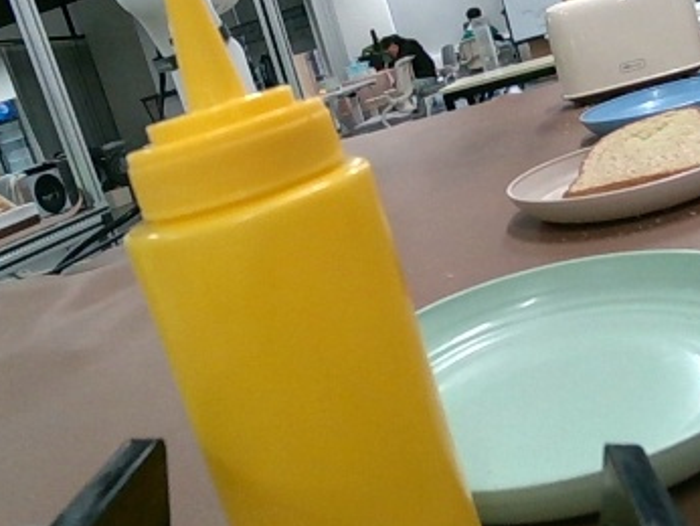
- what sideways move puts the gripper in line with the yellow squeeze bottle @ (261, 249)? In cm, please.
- Something like 1.9 centimetres to the left.
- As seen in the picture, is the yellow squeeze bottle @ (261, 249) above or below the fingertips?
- The yellow squeeze bottle @ (261, 249) appears above the fingertips in the picture.
